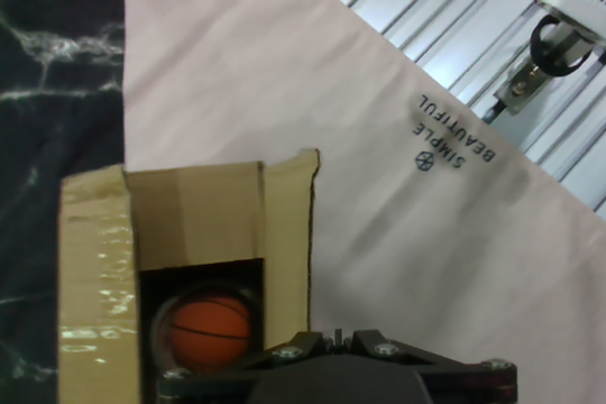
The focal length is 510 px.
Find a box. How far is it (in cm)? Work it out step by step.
Location: (167, 228)
Edge pixels: (60, 277), (309, 277)
Size in pixels = 309 - 60 = 249 px
Physical size ≈ 13.6 cm
Distance = focal length * physical size / size in pixels = 510 * 13.6 / 249 = 27.9 cm
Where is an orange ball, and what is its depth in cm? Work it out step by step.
Location: (210, 320)
Edge pixels: (171, 333), (249, 333)
Size in pixels = 249 - 171 = 78 px
Physical size ≈ 5.4 cm
Distance = focal length * physical size / size in pixels = 510 * 5.4 / 78 = 35.3 cm
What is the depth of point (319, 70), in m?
0.450
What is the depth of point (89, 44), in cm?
44.4
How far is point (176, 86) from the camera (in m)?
0.442
